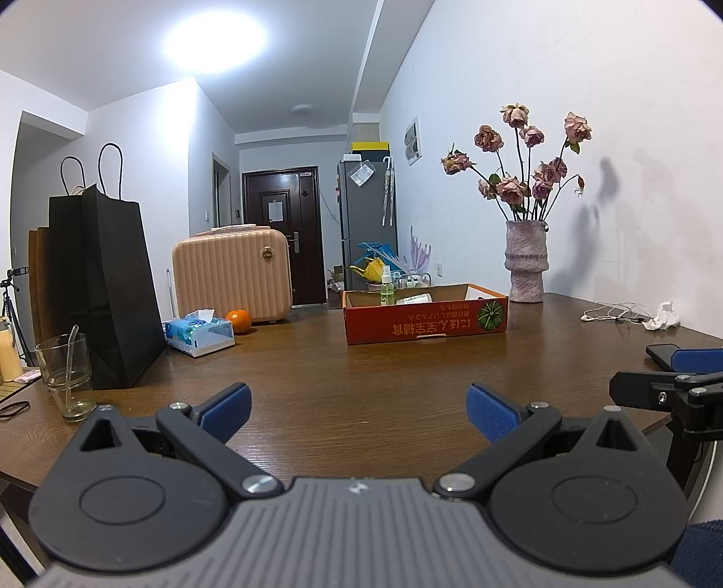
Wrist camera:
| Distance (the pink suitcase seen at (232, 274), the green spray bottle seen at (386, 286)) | 38 cm. |
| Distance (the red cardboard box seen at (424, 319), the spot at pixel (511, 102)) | 111 cm. |
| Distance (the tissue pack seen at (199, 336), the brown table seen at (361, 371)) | 33 cm. |
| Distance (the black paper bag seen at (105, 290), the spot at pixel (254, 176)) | 499 cm. |
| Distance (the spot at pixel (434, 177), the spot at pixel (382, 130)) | 183 cm. |
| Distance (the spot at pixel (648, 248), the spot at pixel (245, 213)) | 512 cm. |
